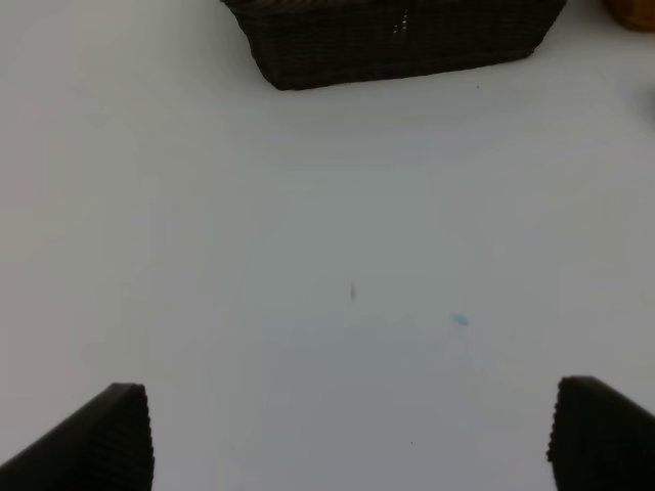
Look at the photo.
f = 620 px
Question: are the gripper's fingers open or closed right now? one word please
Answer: open

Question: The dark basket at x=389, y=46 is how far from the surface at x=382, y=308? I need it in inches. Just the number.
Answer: 8.7

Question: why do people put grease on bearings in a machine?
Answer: it cuts down friction and wear so the parts turn smoothly and last longer.

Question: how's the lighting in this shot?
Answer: dim and fairly flat

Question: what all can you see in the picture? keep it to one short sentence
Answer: a dark woven basket, part of an orange-brown object, two dark gripper fingers and a pale surface with a few small marks.

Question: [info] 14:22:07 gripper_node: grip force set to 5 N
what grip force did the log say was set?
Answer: 5 N

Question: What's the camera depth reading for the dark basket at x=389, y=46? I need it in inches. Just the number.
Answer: 19.8

